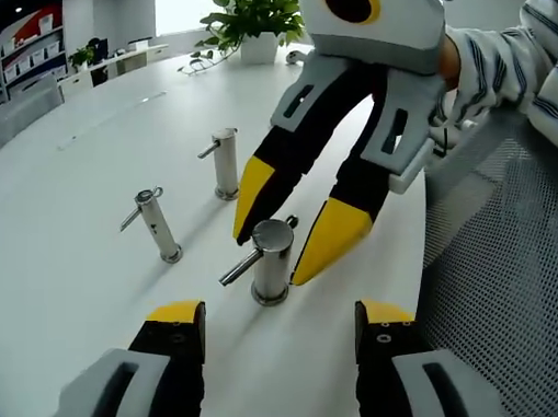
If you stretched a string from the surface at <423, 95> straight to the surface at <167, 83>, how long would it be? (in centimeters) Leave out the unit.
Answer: 66.7
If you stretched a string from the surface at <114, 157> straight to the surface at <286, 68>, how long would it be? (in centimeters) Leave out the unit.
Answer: 63.7
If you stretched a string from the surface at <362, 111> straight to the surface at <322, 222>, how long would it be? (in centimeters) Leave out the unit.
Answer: 40.7
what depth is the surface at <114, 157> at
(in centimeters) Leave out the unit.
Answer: 26.4
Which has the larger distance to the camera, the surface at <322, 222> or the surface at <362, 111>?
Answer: surface at <362, 111>
